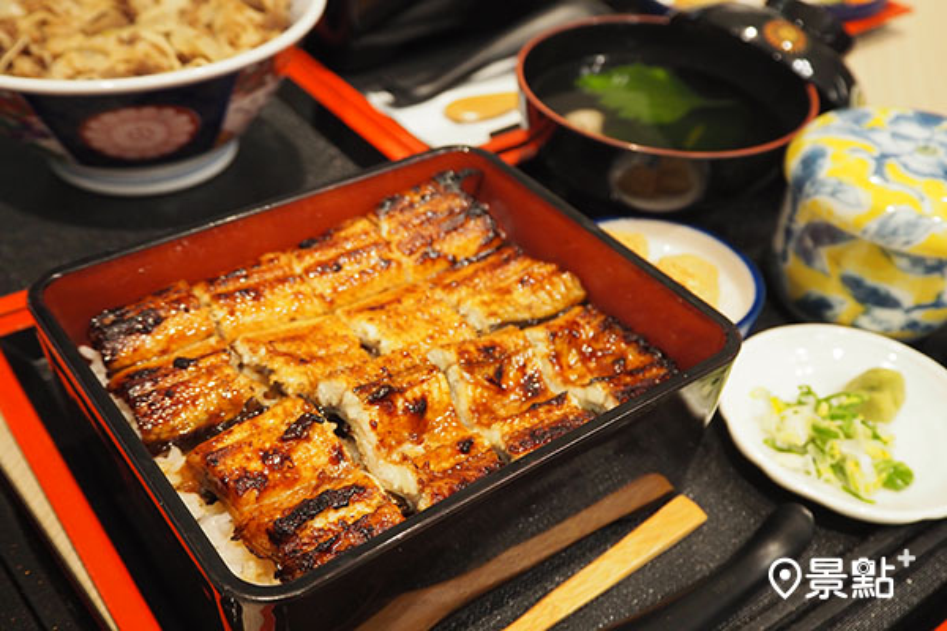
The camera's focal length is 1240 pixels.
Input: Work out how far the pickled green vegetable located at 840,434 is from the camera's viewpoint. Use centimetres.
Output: 38.3 centimetres.
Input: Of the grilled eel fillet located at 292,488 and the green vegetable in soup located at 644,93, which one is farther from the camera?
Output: The green vegetable in soup.
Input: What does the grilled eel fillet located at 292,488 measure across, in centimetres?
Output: 4.9 centimetres.
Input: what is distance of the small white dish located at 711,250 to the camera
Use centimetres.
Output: 44.1 centimetres.
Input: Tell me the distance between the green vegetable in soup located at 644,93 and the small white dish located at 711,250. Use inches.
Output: 3.4 inches.
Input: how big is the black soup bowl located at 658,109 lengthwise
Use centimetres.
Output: 11.0 centimetres.
